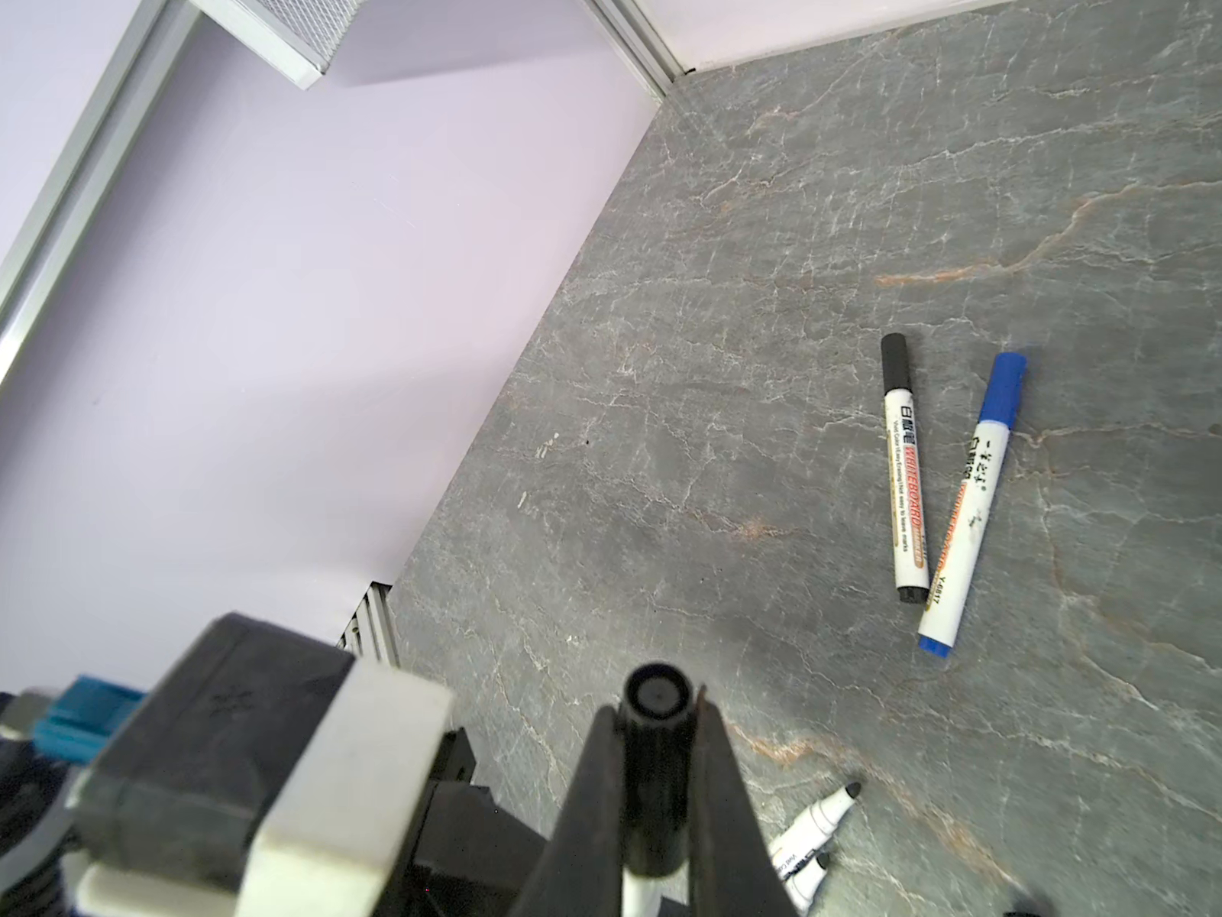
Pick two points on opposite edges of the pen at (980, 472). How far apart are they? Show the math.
Physical size ~ 13.8 cm
Opposite edges: (931, 653), (1013, 353)
Size in the image = sqrt((1013 - 931)**2 + (653 - 353)**2) = 311 px
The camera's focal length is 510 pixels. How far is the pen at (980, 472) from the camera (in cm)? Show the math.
Distance from the camera = focal length * physical size / size in the image = 510 * 13.8 / 311 = 22.6 cm
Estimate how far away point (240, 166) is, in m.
0.47
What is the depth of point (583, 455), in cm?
46.9
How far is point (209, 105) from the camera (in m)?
0.45
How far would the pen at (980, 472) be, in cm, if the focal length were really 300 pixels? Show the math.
Distance from the camera = focal length * physical size / size in the image = 300 * 13.8 / 311 = 13.3 cm
